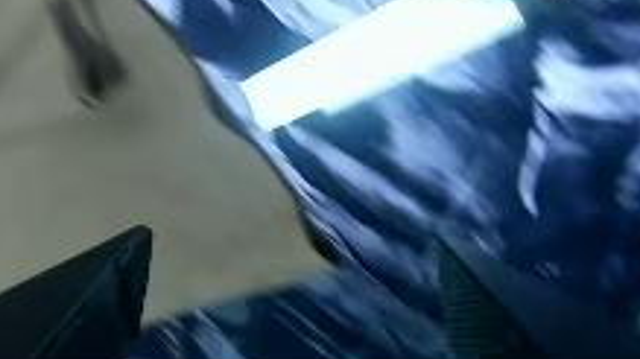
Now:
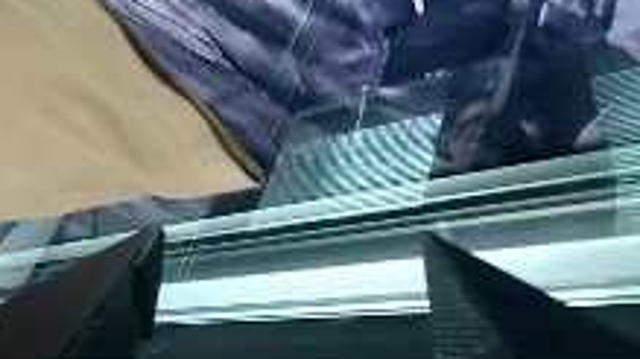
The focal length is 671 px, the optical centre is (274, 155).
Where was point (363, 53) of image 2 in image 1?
[477, 248]
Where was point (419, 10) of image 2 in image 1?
[533, 212]
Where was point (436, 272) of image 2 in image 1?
on the gripper
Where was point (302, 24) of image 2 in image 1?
[422, 222]
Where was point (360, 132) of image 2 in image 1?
hidden
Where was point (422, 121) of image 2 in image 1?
hidden
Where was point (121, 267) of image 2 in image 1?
on the gripper
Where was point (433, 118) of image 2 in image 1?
hidden
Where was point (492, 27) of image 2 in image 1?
[602, 227]
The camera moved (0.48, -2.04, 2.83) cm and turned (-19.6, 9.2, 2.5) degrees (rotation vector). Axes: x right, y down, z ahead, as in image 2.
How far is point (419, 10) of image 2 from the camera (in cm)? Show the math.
Match in image 1: (533, 212)
Lens distortion: small
Without the rotation = (533, 212) rotated by (19.6, -9.2, -2.5) degrees = (418, -28)
Shift in y = -28 - 10 = -38 px
Pixels from centre = -28 - 155 = -183 px
Depth = (focal length × move down - pixels from centre × move ahead) / shift = (671 × (-2.04) - (-183) × 2.83) / (-38) = (-1368.84 - (-517.89)) / (-38) = -850.95 / (-38) = 22.4 cm
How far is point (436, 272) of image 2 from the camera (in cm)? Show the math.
Match in image 1: it moves with the camera, so can't triangulate
Depth ≈ 15.3 cm
